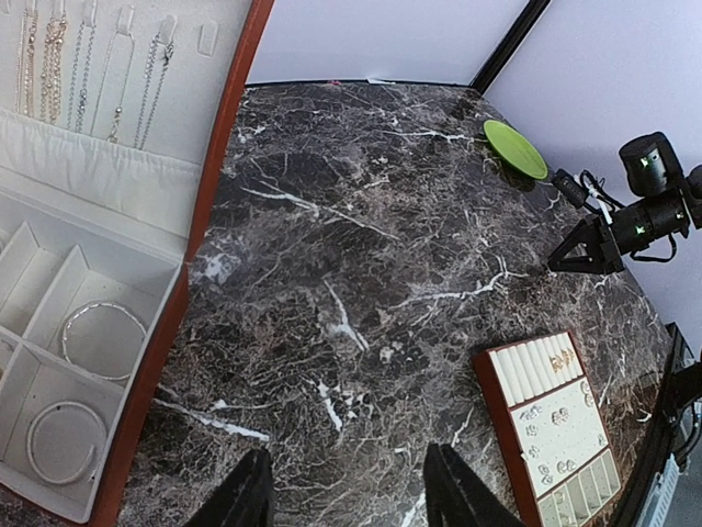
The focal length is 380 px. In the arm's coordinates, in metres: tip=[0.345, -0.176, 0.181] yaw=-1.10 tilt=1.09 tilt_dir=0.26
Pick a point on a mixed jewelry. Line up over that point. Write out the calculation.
Mixed jewelry: pixel (557, 416)
Spot straight below the gripper: (255, 483)
Gap right in the picture ≈ 0.284 m
Gap up in the picture ≈ 0.049 m
Picture right, in the arm's axes = (cos(yaw), sin(yaw)) = (cos(-1.10), sin(-1.10)) = (0.454, -0.891)
Picture up, in the arm's axes = (-sin(yaw), cos(yaw)) = (0.891, 0.454)
Move = gap right · picture right + gap up · picture up = 0.284 · (0.454, -0.891) + 0.049 · (0.891, 0.454) = (0.173, -0.231) m
New position = tip + move = (0.345, -0.176) + (0.173, -0.231) = (0.518, -0.407) m
Distance to move = √(0.173² + (-0.231)²) = 0.289 m
Lined up to begin with (within 0.02 m)? 0.289 ≥ 0.02, so no
